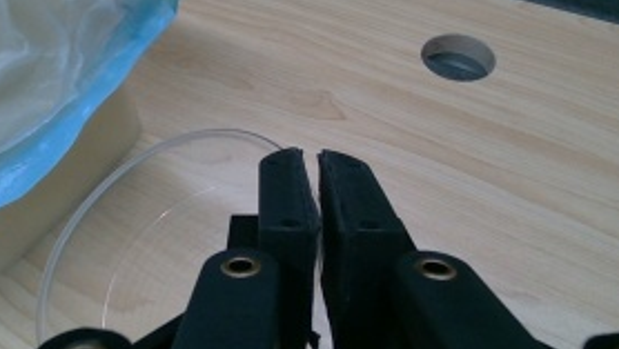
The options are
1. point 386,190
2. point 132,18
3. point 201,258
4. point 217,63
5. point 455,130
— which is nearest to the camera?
point 132,18

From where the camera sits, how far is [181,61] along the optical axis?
1.123 feet

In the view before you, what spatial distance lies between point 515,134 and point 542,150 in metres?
0.017

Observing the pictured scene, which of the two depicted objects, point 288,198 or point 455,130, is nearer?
point 288,198

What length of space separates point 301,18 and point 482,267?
225 millimetres

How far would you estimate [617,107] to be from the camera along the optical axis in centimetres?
31.6

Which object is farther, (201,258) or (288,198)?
(201,258)

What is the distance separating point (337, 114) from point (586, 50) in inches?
7.24

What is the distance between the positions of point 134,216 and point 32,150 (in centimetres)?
7.9

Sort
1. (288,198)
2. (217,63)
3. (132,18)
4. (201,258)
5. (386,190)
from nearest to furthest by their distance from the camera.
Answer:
(288,198) < (132,18) < (201,258) < (386,190) < (217,63)

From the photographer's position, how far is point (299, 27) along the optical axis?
0.364 meters

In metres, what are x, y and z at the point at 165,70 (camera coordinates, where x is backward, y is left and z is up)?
(-0.337, 0.103, 0.075)

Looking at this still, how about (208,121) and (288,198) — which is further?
(208,121)

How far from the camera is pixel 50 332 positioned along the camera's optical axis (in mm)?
228

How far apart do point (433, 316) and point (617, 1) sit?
1725 mm

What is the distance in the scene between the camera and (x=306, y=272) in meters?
0.080

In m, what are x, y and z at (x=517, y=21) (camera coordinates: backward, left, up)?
(-0.367, -0.153, 0.114)

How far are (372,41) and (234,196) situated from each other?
0.533 ft

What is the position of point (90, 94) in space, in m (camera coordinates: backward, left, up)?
(-0.214, 0.101, 0.037)

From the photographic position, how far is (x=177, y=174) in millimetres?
284

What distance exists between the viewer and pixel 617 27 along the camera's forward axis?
0.363 m

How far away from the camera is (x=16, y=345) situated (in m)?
0.224

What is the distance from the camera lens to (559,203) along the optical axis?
274 mm
